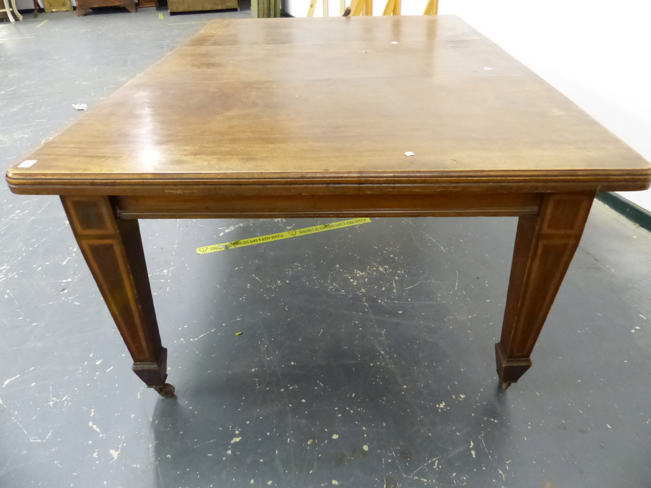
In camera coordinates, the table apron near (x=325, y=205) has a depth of 106.3 cm.
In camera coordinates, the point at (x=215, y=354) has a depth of 147.4 cm.
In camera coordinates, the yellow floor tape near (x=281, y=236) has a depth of 196.8 cm.
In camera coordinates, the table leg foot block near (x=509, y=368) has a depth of 128.1 cm.
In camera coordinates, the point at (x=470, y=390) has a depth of 135.2 cm.
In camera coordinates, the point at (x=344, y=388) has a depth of 136.8 cm.
